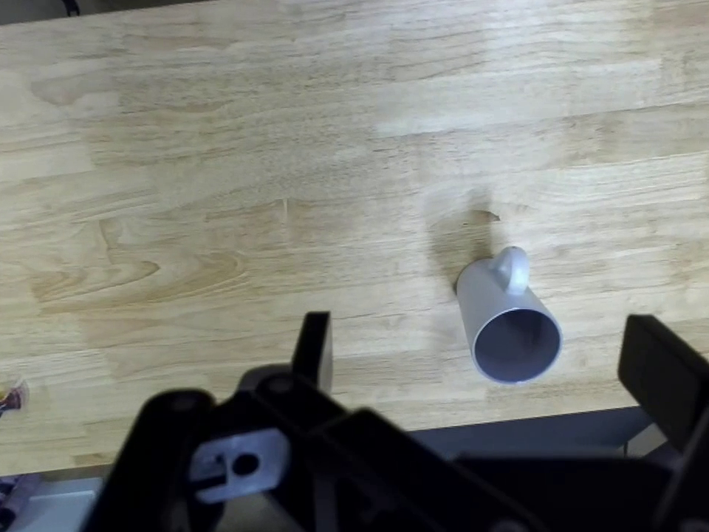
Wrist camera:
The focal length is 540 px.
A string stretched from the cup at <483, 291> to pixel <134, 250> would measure 36.9 cm.
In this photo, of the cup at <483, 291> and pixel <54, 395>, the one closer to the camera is the cup at <483, 291>.
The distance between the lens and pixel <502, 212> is 57.2 cm.
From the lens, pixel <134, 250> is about 59.2 cm away.
